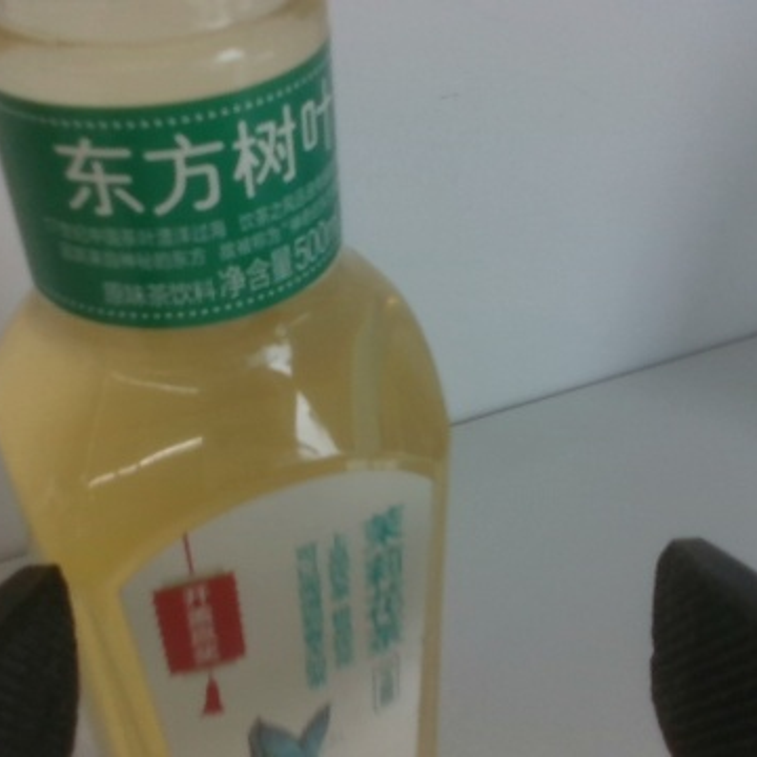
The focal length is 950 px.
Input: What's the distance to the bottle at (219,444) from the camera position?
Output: That's 10.1 in.
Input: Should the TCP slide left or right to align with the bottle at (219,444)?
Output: Left, that's it.
